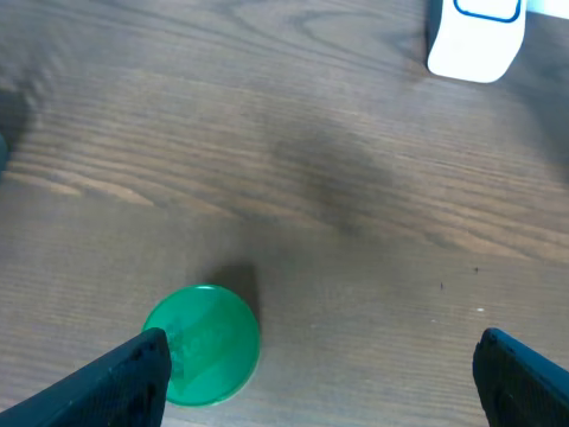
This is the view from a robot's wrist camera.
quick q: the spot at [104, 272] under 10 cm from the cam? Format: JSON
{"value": false}
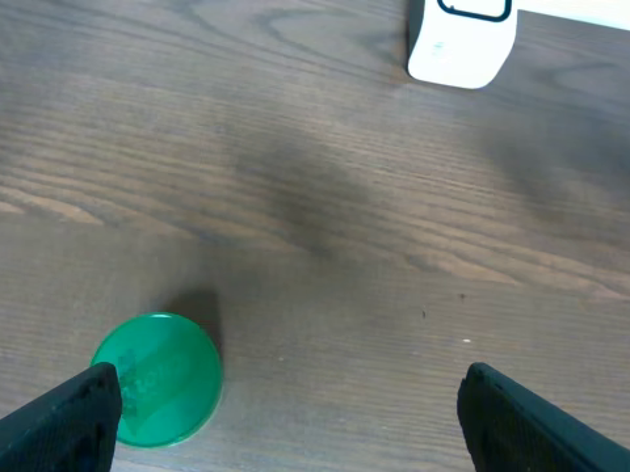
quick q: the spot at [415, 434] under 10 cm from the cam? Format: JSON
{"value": false}
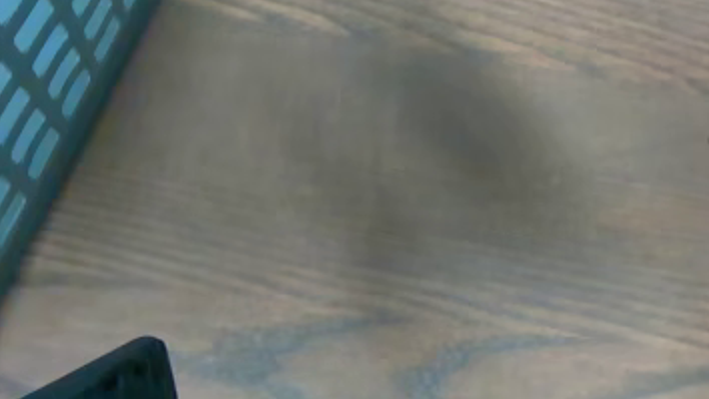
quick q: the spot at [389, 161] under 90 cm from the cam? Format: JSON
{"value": true}
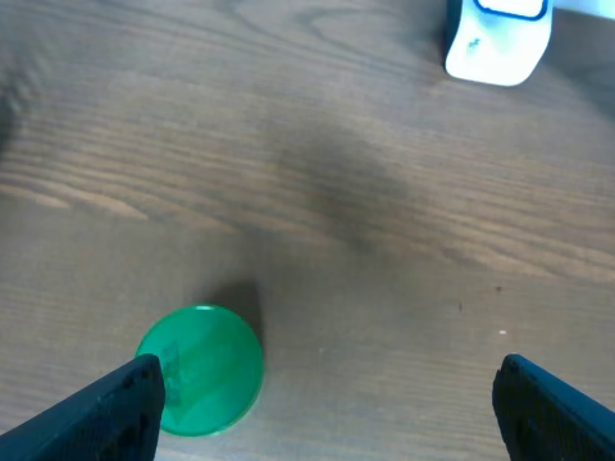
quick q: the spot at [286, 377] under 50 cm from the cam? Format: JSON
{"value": true}
